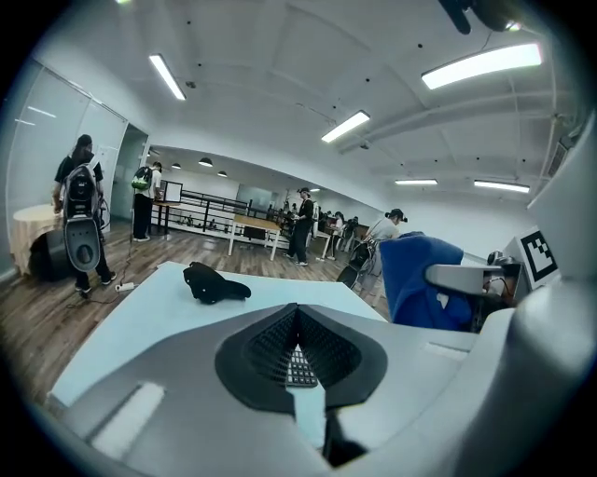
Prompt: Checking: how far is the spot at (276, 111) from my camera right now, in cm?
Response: ~270.9 centimeters

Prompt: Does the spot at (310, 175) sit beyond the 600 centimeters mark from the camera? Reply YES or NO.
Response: NO

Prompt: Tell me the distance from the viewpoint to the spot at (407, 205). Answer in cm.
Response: ~424.7 centimeters

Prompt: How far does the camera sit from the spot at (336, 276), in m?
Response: ~2.995 meters

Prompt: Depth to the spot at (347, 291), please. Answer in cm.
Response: ~88.6 centimeters

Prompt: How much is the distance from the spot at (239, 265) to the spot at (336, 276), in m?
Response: ~2.038 meters

